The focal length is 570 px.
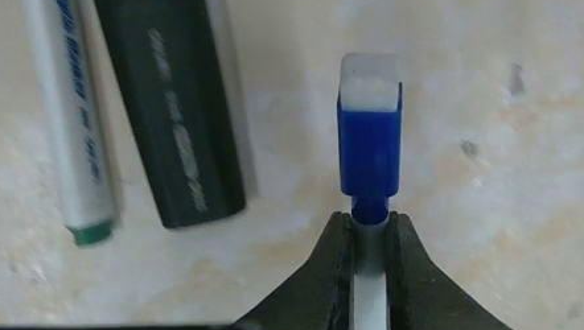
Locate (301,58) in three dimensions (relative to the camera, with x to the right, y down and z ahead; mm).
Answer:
(3, -30, 164)

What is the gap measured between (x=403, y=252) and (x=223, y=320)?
38mm

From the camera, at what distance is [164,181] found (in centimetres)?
15.8

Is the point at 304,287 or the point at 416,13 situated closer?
the point at 304,287

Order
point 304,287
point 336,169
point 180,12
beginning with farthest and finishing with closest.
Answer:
1. point 336,169
2. point 180,12
3. point 304,287

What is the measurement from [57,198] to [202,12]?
0.220 feet

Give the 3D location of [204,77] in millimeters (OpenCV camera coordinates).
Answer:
(-22, -23, 155)

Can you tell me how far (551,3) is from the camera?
6.36 inches

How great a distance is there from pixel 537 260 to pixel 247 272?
92mm

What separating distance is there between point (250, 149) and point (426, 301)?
0.305ft

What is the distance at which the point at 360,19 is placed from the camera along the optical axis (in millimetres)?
162

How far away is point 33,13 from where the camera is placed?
15.1cm

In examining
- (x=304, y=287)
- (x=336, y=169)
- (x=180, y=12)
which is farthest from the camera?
(x=336, y=169)

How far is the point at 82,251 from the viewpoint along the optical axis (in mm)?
174

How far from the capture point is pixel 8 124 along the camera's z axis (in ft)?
0.548

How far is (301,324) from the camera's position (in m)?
0.082

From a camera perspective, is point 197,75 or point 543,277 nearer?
point 197,75

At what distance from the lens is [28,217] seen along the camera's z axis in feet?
0.564

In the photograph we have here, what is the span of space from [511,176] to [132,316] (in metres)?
0.123

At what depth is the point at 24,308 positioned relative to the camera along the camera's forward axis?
177 mm

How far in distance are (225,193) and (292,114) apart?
3.0 centimetres

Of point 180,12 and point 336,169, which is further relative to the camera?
point 336,169

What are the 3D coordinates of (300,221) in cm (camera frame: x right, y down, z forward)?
(0.3, 1.7, 17.3)
